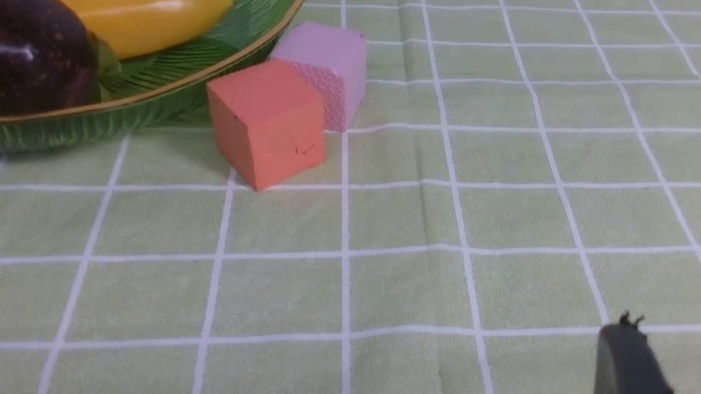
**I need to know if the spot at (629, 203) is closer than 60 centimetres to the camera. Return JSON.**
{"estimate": true}

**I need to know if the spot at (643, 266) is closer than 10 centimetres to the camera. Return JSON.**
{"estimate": false}

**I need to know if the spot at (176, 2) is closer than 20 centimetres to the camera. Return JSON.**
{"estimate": false}

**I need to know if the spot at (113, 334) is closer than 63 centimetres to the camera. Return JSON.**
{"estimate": true}

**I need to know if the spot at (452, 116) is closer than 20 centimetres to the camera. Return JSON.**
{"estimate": false}

